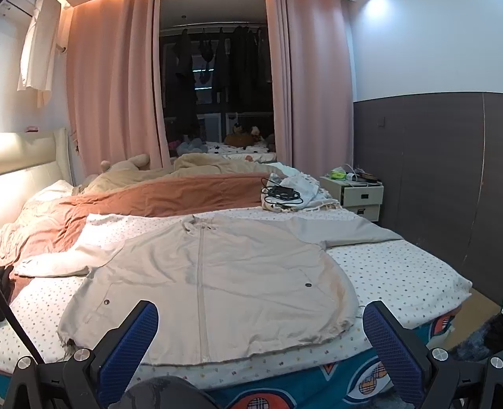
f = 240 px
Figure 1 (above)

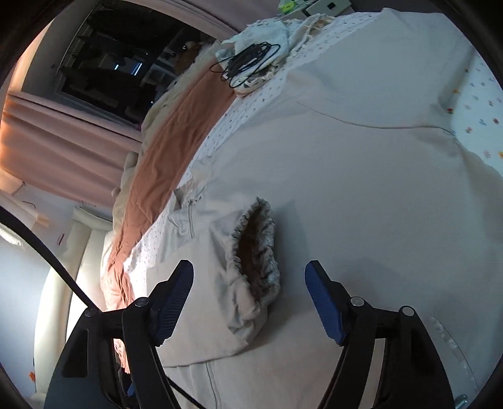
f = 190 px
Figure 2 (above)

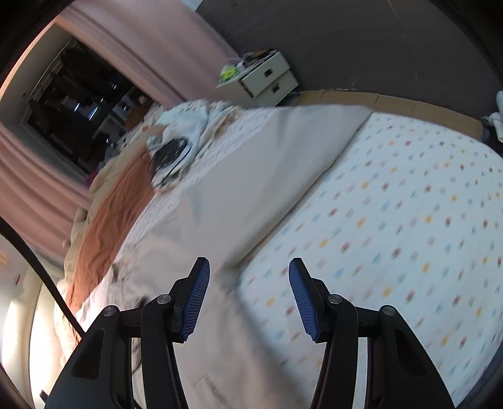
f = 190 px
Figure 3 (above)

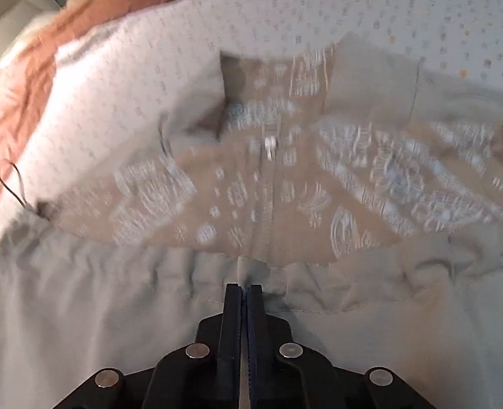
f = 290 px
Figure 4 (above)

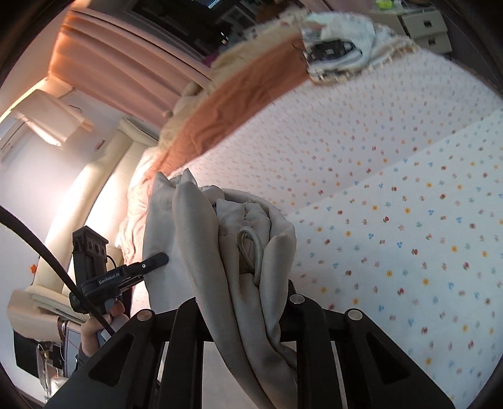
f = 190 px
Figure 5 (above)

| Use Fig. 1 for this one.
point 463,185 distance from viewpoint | 1.14 metres |
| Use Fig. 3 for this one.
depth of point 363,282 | 0.18 metres |
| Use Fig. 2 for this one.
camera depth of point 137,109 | 1.32 metres |
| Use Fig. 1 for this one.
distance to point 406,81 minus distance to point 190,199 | 0.37 metres |
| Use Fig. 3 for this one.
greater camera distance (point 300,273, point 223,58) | point 223,58 |
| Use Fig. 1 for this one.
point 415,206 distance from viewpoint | 1.59 metres |
